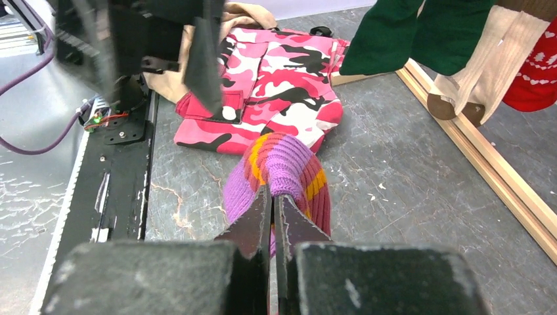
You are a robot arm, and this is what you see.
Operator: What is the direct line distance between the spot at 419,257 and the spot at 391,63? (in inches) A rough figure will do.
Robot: 14 inches
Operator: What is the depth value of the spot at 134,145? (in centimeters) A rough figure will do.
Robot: 49 centimeters
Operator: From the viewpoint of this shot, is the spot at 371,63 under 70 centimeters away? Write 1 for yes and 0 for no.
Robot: 1
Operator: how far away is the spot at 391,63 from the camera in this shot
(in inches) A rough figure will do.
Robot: 13 inches
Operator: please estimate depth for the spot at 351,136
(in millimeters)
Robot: 478 millimeters
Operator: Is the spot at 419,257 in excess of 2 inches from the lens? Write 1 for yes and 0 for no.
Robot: 0
